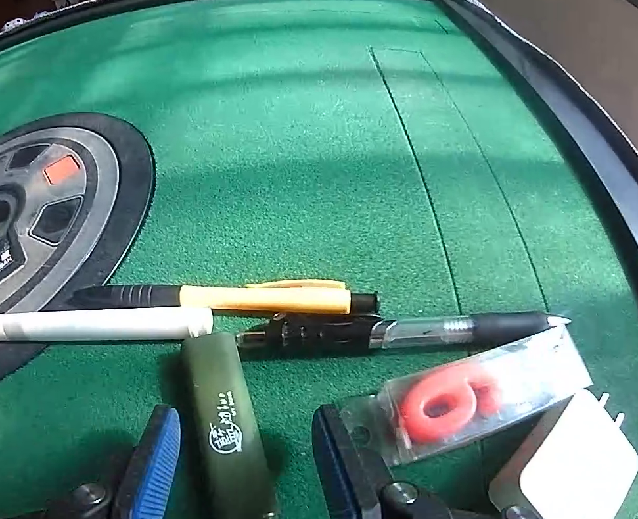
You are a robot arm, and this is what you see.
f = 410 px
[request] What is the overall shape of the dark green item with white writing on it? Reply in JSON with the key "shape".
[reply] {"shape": "rectangular"}
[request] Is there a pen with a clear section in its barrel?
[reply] Yes, there is.
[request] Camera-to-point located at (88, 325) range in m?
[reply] About 0.143 m.
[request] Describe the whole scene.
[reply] Several small items lie on a green felt-like surface with a dark raised edge, including pens, a dark green item with white writing, a clear package with something red inside, and a white plug adapter. Part of a round grey and black fixture shows at the left. Two dark gripper fingers reach in from the bottom.
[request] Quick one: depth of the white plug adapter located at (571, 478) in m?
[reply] About 0.101 m.
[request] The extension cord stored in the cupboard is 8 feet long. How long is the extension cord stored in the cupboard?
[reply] 8 feet
